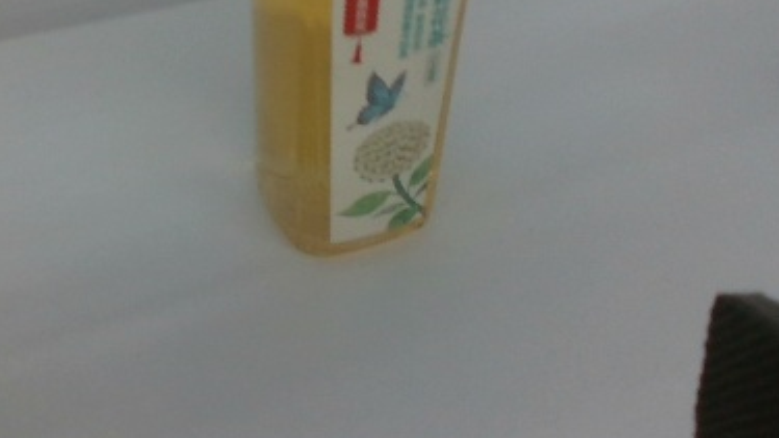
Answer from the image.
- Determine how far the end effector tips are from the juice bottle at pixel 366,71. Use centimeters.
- 17.6 cm
